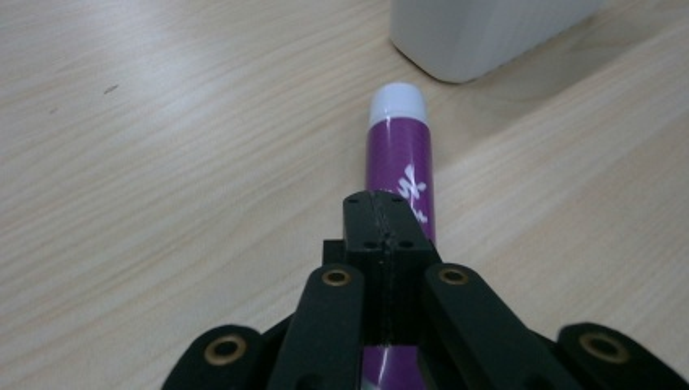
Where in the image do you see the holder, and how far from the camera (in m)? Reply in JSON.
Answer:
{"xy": [478, 33], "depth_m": 0.179}

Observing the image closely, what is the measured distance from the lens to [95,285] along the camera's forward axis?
15.0 centimetres

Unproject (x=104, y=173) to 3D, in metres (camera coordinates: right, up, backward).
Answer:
(-0.123, 0.011, -0.180)

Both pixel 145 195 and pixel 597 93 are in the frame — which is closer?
pixel 145 195

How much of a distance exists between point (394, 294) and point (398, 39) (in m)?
0.18

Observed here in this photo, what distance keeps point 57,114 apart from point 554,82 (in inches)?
11.40

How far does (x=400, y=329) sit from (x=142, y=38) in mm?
256

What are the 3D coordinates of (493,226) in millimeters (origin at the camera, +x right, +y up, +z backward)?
(68, -14, -160)

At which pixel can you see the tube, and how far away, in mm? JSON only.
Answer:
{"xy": [397, 153], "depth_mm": 148}

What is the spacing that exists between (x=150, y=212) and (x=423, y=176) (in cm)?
12.8

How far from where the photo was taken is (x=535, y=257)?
0.501 ft

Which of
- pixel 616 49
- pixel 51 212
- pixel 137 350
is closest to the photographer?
pixel 137 350

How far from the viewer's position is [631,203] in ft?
0.54

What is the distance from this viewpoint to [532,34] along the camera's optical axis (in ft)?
0.66

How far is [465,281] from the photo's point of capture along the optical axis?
0.07m

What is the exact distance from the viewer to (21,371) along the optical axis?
0.13 m

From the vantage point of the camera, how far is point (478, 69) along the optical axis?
0.649ft

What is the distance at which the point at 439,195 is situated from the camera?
0.555 ft

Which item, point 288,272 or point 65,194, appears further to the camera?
point 65,194
